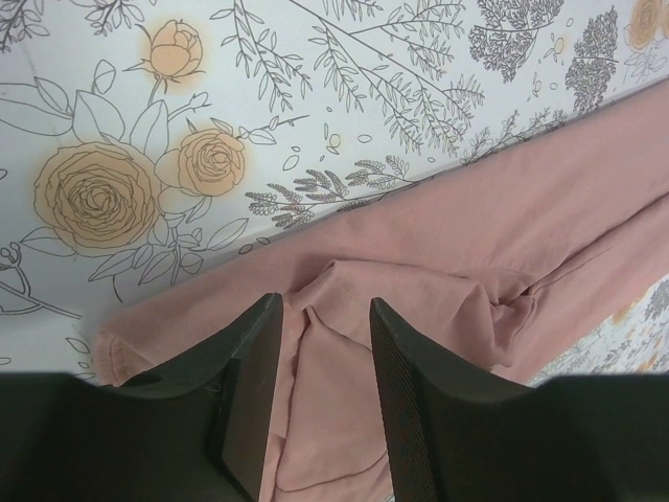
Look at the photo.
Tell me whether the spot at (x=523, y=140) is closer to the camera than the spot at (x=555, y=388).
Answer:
no
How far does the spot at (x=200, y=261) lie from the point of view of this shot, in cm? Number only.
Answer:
17.0
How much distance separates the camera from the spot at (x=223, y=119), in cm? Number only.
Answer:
15.4
